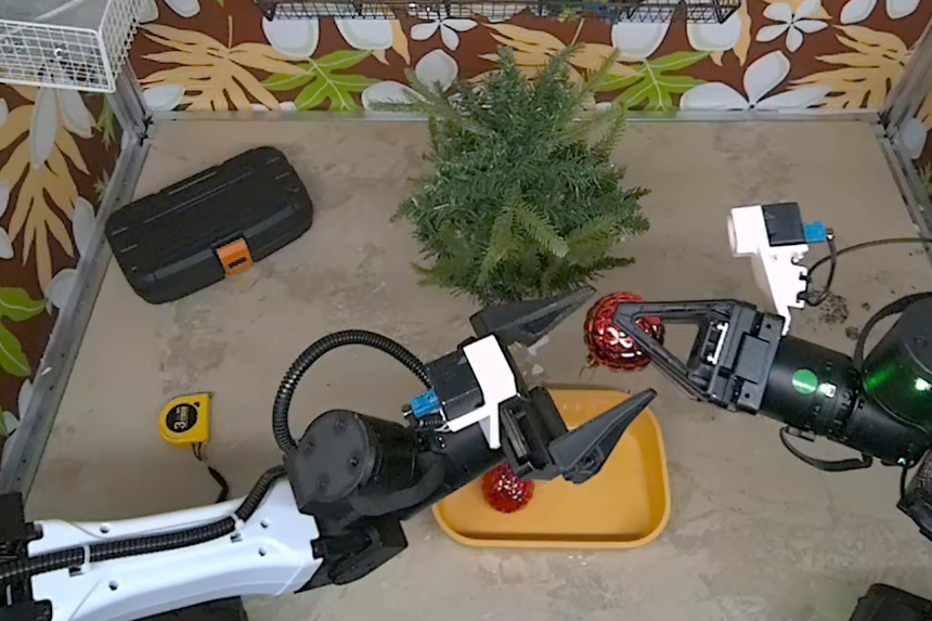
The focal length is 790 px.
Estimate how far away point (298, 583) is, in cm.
54.4
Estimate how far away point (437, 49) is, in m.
1.176
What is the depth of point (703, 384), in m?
0.494
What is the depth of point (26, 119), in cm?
98.1
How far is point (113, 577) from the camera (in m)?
0.460
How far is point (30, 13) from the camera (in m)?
0.827
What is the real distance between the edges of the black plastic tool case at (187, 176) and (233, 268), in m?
0.146
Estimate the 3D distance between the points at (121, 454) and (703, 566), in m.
0.649
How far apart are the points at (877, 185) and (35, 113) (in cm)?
116.6
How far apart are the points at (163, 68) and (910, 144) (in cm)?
116.8
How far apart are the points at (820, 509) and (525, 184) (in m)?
0.486
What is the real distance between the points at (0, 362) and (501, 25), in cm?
76.9
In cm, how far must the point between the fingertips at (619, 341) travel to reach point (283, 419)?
22.7
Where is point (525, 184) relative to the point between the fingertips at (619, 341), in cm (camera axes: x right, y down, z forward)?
-4.9, -11.0, 24.4
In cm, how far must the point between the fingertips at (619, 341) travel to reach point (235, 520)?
27.6
